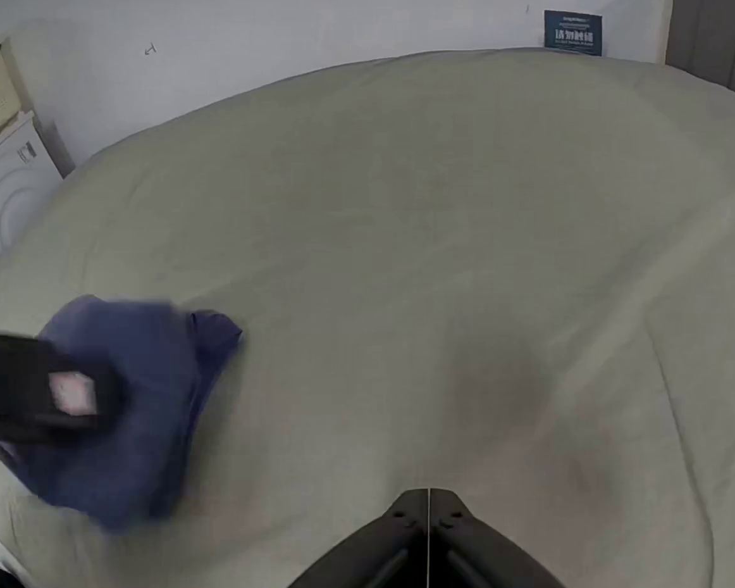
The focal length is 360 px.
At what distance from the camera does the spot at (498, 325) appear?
20.1 cm
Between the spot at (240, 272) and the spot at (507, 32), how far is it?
100.9 cm
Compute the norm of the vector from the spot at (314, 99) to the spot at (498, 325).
62.2 cm
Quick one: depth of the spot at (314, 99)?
64.2 cm
